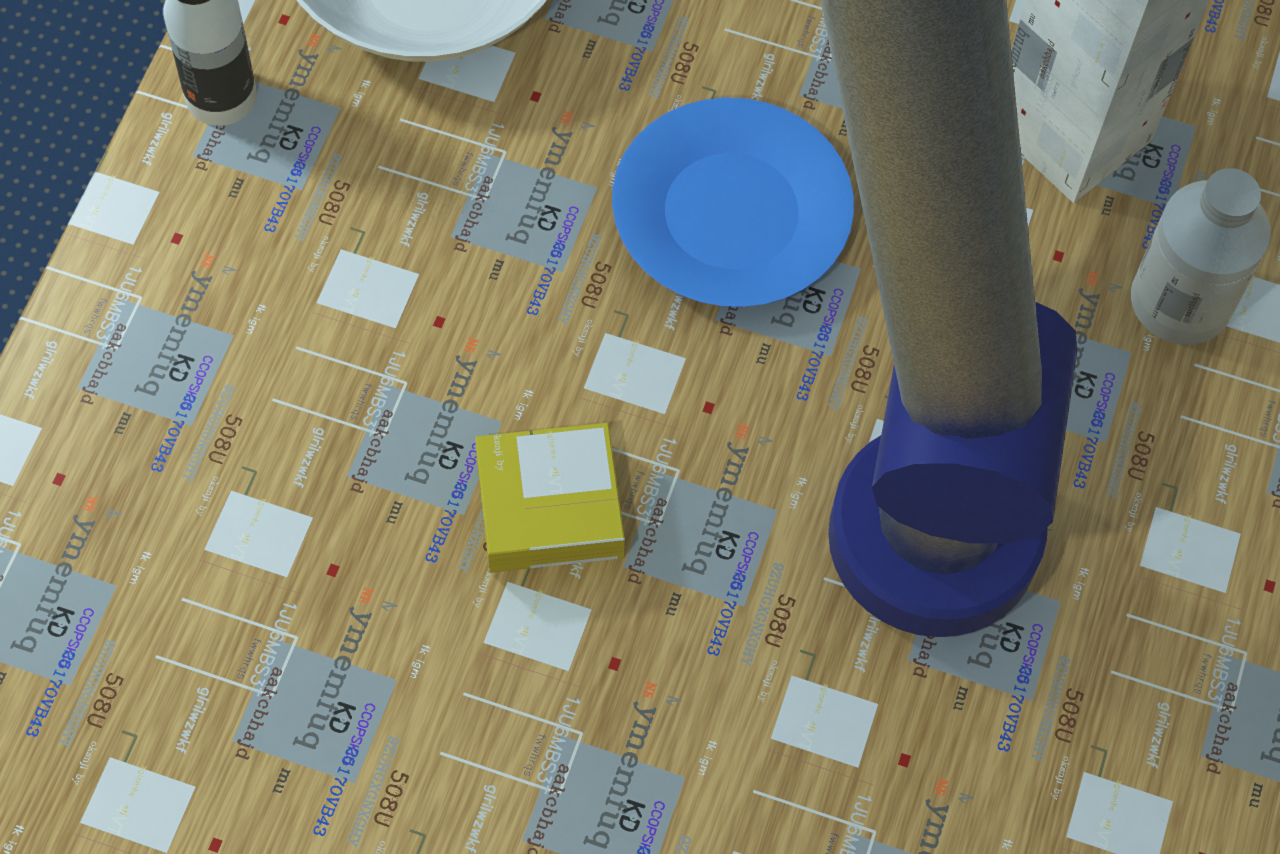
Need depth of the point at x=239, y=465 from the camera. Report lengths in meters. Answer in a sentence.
Measured from the camera, the point at x=239, y=465 is 1.37 m away.
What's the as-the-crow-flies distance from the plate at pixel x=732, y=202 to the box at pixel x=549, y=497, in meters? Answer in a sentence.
The straight-line distance between the plate at pixel x=732, y=202 and the box at pixel x=549, y=497 is 0.23 m.
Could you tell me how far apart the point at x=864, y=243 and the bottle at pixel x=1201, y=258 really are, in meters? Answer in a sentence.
The distance of the point at x=864, y=243 from the bottle at pixel x=1201, y=258 is about 0.20 m.
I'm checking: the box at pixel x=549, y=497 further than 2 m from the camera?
no
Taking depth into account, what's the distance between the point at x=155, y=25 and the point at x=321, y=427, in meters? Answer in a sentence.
In the real scene, the point at x=155, y=25 and the point at x=321, y=427 are separated by 1.14 m, point to point.
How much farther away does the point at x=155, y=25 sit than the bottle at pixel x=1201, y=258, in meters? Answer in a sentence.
The depth of the point at x=155, y=25 exceeds that of the bottle at pixel x=1201, y=258 by 1.07 m.
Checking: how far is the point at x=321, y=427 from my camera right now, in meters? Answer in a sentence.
Looking through the camera, the point at x=321, y=427 is about 1.38 m away.
